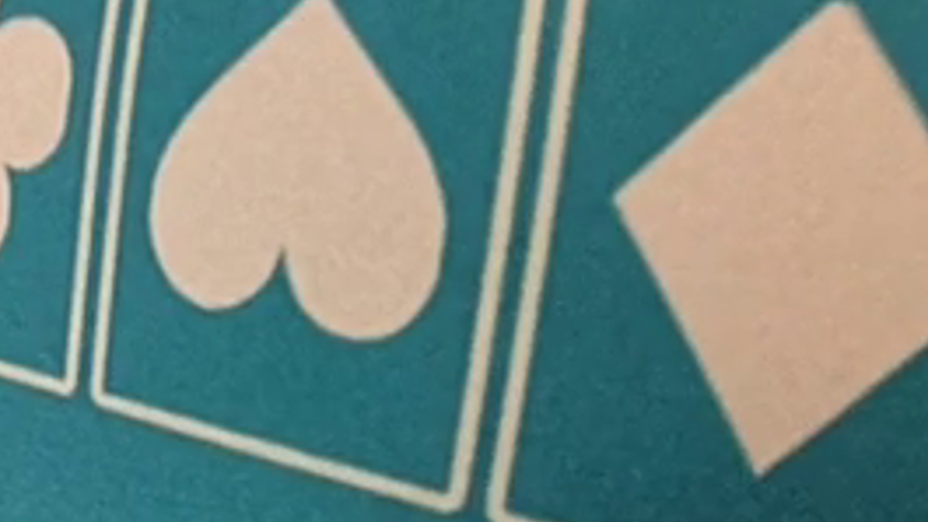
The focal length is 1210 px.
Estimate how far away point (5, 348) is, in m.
0.128
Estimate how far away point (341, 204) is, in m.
0.104
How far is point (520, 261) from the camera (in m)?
0.097
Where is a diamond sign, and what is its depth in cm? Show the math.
Position in the image: (810, 236)
Edges: (719, 98), (888, 373)
Apparent size = sqrt((888 - 719)^2 + (373 - 98)^2) = 323 px
Physical size: about 2.4 cm
Distance from the camera = focal length * physical size / apparent size = 1210 * 2.4 / 323 = 9.0 cm
